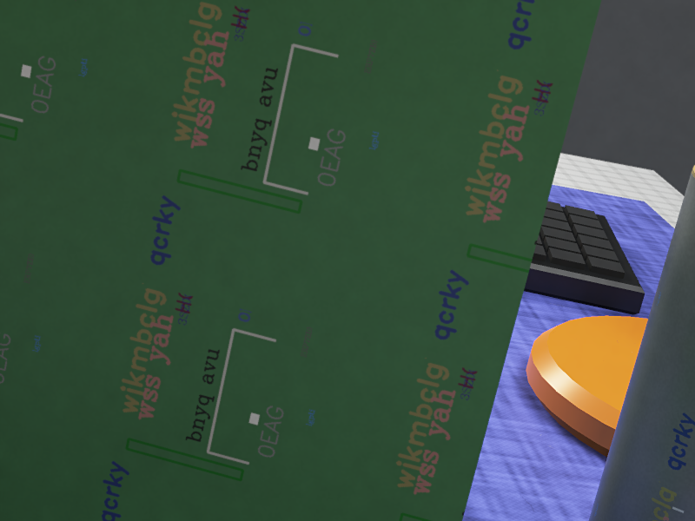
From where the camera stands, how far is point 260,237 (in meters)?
0.272

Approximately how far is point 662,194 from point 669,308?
618 millimetres

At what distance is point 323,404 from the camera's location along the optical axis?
27.8cm

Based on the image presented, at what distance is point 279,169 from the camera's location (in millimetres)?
268

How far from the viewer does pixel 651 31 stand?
3.372 m

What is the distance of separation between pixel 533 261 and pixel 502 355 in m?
0.440

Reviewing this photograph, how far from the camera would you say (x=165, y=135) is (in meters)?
0.270

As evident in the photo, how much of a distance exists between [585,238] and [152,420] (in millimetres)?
499

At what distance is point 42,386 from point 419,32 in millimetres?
98

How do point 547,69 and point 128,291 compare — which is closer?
point 547,69

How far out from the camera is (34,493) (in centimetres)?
29.3

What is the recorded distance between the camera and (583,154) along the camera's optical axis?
349.0 cm

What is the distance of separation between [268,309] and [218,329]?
10 mm

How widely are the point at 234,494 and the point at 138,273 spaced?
46 millimetres

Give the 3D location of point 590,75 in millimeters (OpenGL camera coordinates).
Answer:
(552, 422, -3450)

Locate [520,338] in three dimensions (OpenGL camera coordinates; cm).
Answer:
(7.3, -3.3, -64.1)

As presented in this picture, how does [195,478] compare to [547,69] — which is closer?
[547,69]

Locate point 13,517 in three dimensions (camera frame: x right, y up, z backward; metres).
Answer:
(-0.065, -0.050, -0.295)

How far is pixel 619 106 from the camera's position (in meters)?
3.433

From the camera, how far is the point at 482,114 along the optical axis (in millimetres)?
260
